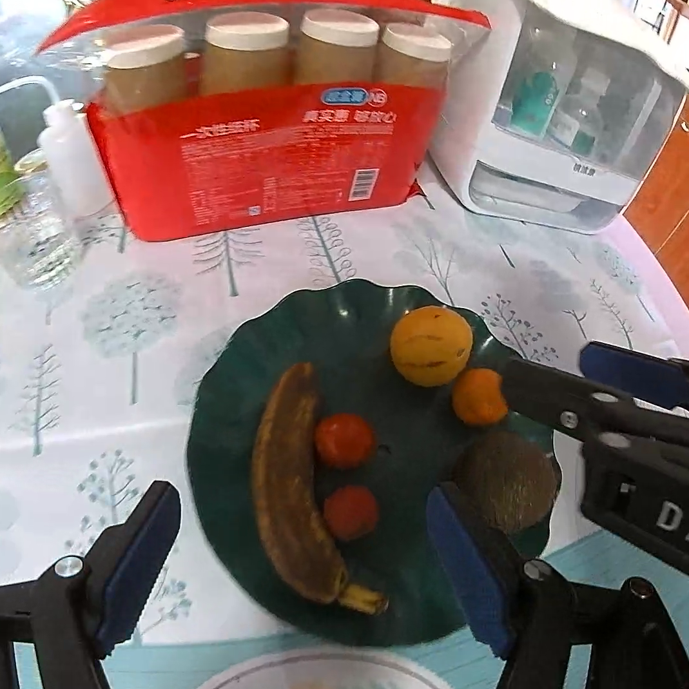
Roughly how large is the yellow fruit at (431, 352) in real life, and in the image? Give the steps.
Real span ≈ 5.1 cm
Edge pixels: (431, 306), (431, 386)
Span in the image = 386 − 306 = 80 px
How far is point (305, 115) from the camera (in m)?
0.237
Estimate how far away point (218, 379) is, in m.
0.240
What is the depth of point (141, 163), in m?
0.236
